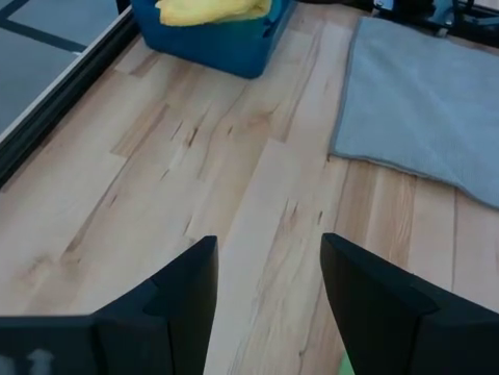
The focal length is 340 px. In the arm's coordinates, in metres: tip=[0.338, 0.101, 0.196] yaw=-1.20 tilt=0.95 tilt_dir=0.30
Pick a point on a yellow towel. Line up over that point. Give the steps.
Yellow towel: at (200, 15)
Going straight down, the gripper lands at: (228, 353)
Offset right in the picture ≈ -0.041 m
Offset up in the picture ≈ 0.317 m
Picture right, in the arm's axes = (cos(yaw), sin(yaw)) = (cos(-1.20), sin(-1.20)) = (0.362, -0.932)
Picture up, in the arm's axes = (-sin(yaw), cos(yaw)) = (0.932, 0.362)
Move = offset right · picture right + offset up · picture up = -0.041 · (0.362, -0.932) + 0.317 · (0.932, 0.362) = (0.281, 0.153) m
Target = tip + move = (0.338, 0.101) + (0.281, 0.153) = (0.619, 0.254) m
Length of the move = √(0.281² + 0.153²) = 0.320 m
Lined up before moving (within 0.02 m)? 0.320 ≥ 0.02, so no
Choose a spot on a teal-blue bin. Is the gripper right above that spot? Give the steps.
Teal-blue bin: at (230, 46)
Going straight down, the gripper lands at: (228, 353)
Offset right in the picture ≈ -0.005 m
Offset up in the picture ≈ 0.329 m
Picture right, in the arm's axes = (cos(yaw), sin(yaw)) = (cos(-1.20), sin(-1.20)) = (0.362, -0.932)
Picture up, in the arm's axes = (-sin(yaw), cos(yaw)) = (0.932, 0.362)
Move = offset right · picture right + offset up · picture up = -0.005 · (0.362, -0.932) + 0.329 · (0.932, 0.362) = (0.305, 0.124) m
Target = tip + move = (0.338, 0.101) + (0.305, 0.124) = (0.643, 0.225) m
Length of the move = √(0.305² + 0.124²) = 0.329 m
Lined up (within 0.02 m)? 0.329 ≥ 0.02, so no
